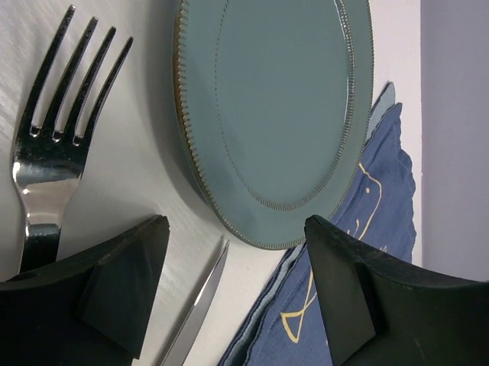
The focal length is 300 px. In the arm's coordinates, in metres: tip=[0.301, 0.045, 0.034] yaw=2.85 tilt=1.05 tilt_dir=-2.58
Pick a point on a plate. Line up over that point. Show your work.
Plate: at (273, 75)
Where the gripper would land: (221, 216)
Offset right in the image ~ 0.064 m
Offset up in the image ~ 0.080 m
Image right, in the arm's axes = (cos(yaw), sin(yaw)) = (cos(2.85), sin(2.85)) = (-0.958, 0.287)
Image up, in the arm's axes = (-sin(yaw), cos(yaw)) = (-0.287, -0.958)
Move = offset right * image right + offset up * image up = 0.064 * (-0.958, 0.287) + 0.080 * (-0.287, -0.958) = (-0.084, -0.058) m
Target = tip + move = (0.301, 0.045) + (-0.084, -0.058) = (0.217, -0.013) m
Distance to move = sqrt((-0.084)**2 + (-0.058)**2) = 0.102 m
Already lined up (within 0.02 m)? 0.102 >= 0.02, so no
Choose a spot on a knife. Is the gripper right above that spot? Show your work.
Knife: at (179, 345)
Where the gripper would land: (221, 216)
Offset right in the image ~ -0.017 m
Offset up in the image ~ -0.077 m
Image right, in the arm's axes = (cos(yaw), sin(yaw)) = (cos(2.85), sin(2.85)) = (-0.958, 0.287)
Image up, in the arm's axes = (-sin(yaw), cos(yaw)) = (-0.287, -0.958)
Move = offset right * image right + offset up * image up = -0.017 * (-0.958, 0.287) + (-0.077) * (-0.287, -0.958) = (0.038, 0.069) m
Target = tip + move = (0.301, 0.045) + (0.038, 0.069) = (0.339, 0.114) m
Distance to move = sqrt(0.038**2 + 0.069**2) = 0.079 m
Lined up (within 0.02 m)? 0.079 >= 0.02, so no
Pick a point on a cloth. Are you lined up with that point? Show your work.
Cloth: at (374, 213)
Where the gripper would land: (221, 216)
Offset right in the image ~ 0.265 m
Offset up in the image ~ -0.055 m
Image right, in the arm's axes = (cos(yaw), sin(yaw)) = (cos(2.85), sin(2.85)) = (-0.958, 0.287)
Image up, in the arm's axes = (-sin(yaw), cos(yaw)) = (-0.287, -0.958)
Move = offset right * image right + offset up * image up = 0.265 * (-0.958, 0.287) + (-0.055) * (-0.287, -0.958) = (-0.238, 0.129) m
Target = tip + move = (0.301, 0.045) + (-0.238, 0.129) = (0.063, 0.174) m
Distance to move = sqrt((-0.238)**2 + 0.129**2) = 0.271 m
Lined up (within 0.02 m)? 0.271 >= 0.02, so no
